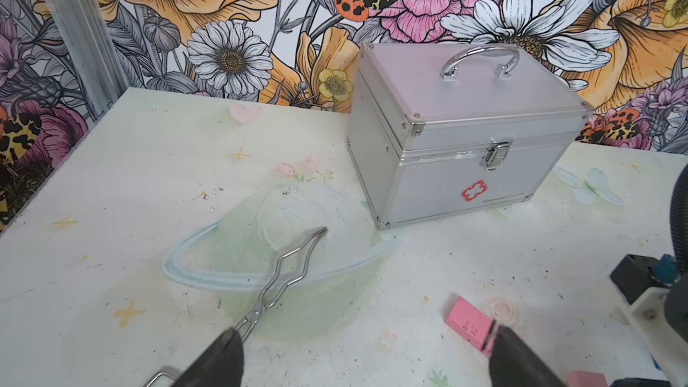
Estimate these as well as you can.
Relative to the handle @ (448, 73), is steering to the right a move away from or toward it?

toward

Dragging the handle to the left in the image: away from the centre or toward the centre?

toward the centre

